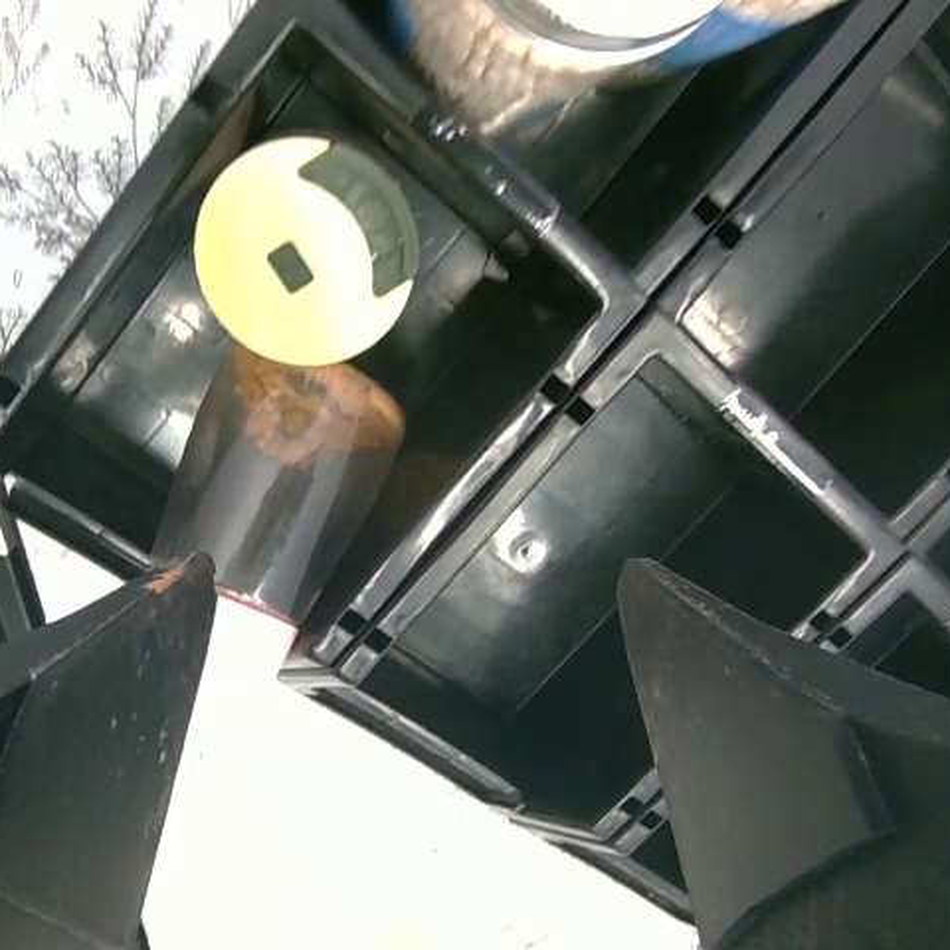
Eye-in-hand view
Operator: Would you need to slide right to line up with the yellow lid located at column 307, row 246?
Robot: No.
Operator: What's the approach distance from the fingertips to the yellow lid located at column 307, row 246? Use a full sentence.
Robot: Depth-wise, along the approach, the yellow lid located at column 307, row 246 lies in front of the fingers by 0.059 m.
